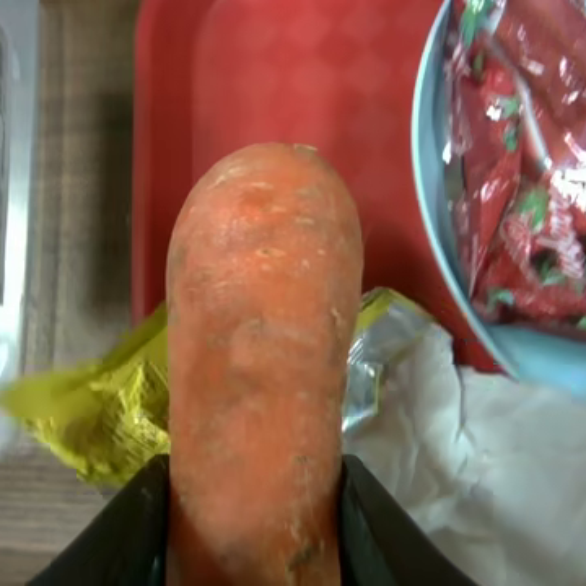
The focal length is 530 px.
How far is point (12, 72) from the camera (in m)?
0.150
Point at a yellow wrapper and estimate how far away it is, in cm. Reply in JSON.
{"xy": [104, 406], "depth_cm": 10.7}
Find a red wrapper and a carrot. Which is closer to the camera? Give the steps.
Red wrapper: at (552, 179), depth: about 13.7 cm
Carrot: at (262, 341), depth: about 8.5 cm
Depths: 8.5 < 13.7
Closer to the camera: carrot
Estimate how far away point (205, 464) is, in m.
0.082
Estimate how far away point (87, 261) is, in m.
0.166
